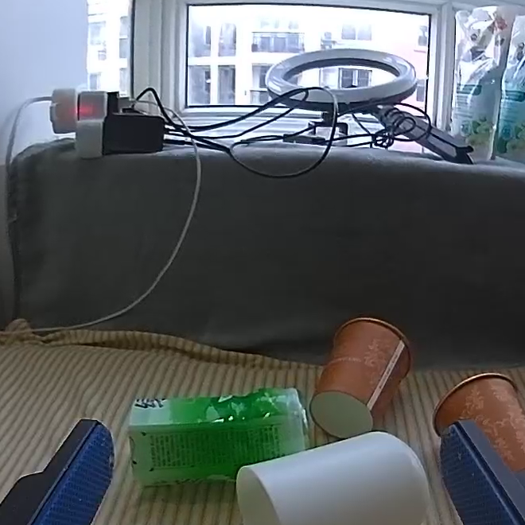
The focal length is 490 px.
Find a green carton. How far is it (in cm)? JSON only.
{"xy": [215, 433], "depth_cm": 30.0}
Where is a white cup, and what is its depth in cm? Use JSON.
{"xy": [335, 502], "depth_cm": 23.3}
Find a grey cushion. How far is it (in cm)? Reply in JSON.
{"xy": [340, 249], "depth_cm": 48.7}
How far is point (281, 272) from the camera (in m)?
0.50
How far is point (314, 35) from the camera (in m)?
1.13
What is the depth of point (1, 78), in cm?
48.9
